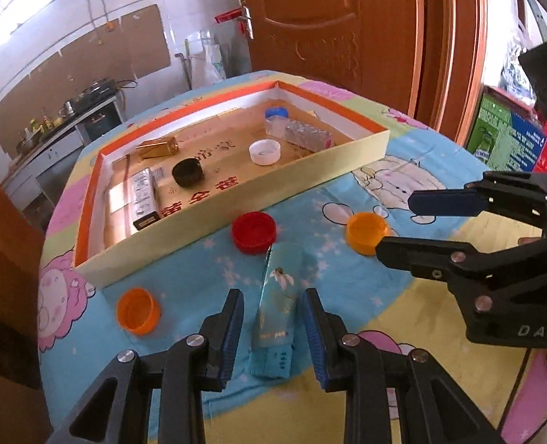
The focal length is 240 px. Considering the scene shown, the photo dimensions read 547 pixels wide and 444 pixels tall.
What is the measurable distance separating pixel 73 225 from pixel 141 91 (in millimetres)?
1936

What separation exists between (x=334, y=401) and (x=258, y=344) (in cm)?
5.0

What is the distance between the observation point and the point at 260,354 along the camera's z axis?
10.3cm

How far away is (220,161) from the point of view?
233 millimetres

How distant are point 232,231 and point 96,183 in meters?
0.202

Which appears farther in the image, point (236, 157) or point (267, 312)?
point (236, 157)

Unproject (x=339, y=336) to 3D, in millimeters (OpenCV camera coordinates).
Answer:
(25, 43, 79)

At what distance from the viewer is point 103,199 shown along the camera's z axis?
221 millimetres

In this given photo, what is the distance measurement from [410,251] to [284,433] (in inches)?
4.38

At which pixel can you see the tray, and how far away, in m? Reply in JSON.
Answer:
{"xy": [238, 205], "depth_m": 0.167}

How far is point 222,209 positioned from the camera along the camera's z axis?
0.162 meters

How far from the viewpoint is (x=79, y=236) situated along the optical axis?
147 mm

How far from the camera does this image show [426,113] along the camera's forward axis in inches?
19.33

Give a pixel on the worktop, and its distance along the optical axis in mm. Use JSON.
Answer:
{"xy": [410, 335], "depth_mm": 106}

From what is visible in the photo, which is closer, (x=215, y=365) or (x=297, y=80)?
(x=215, y=365)

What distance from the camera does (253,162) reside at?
0.225 meters

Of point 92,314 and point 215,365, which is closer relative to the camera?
point 215,365

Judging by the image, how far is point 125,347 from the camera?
0.115 m

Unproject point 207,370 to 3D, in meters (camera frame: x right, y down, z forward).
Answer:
(-0.023, 0.050, 0.065)
